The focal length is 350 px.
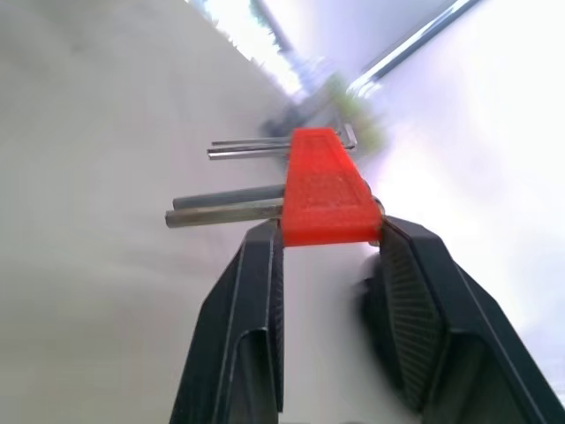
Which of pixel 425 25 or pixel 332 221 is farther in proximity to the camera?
pixel 425 25

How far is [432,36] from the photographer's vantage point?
0.78 meters

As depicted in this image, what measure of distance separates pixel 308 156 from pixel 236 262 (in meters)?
0.07

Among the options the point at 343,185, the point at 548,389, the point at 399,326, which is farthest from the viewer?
the point at 343,185

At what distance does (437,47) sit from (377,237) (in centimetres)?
83.2

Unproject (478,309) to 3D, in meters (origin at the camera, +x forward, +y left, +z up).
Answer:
(0.062, -0.036, -0.018)

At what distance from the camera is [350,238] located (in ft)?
0.31

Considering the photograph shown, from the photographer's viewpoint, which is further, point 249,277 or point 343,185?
point 343,185

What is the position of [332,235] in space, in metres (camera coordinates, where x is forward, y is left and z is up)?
(0.095, -0.015, -0.006)

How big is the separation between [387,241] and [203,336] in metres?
0.05

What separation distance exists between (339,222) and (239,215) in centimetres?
3.5

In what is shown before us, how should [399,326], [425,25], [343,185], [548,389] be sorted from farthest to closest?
[425,25], [343,185], [399,326], [548,389]

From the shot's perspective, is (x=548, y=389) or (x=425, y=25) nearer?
(x=548, y=389)

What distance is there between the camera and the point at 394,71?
78.2cm

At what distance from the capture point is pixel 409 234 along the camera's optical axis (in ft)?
0.26

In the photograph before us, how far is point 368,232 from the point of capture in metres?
0.09

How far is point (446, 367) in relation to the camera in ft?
0.20

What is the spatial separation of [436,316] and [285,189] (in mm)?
60

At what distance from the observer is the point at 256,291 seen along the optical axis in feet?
0.22

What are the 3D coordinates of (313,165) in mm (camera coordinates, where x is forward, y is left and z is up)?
(120, -12, 16)

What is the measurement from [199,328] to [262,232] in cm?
3.0

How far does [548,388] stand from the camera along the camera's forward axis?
54 mm

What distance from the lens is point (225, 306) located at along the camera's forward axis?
65mm
